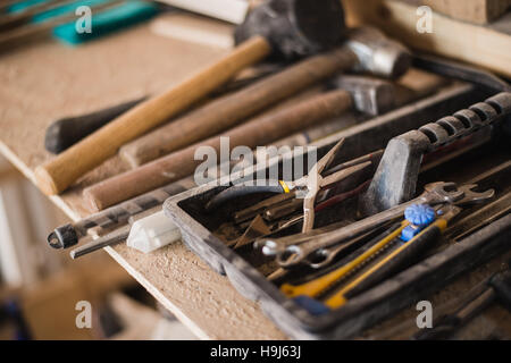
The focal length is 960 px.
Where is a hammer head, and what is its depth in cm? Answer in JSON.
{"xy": [378, 52], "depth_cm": 95.8}
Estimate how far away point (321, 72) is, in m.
0.96
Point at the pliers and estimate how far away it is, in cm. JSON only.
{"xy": [298, 186], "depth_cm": 74.3}
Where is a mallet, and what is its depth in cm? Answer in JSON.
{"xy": [245, 138], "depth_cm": 87.4}
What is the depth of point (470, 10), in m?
0.93
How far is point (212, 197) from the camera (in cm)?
75.5
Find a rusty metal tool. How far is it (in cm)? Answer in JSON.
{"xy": [323, 241], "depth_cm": 69.9}
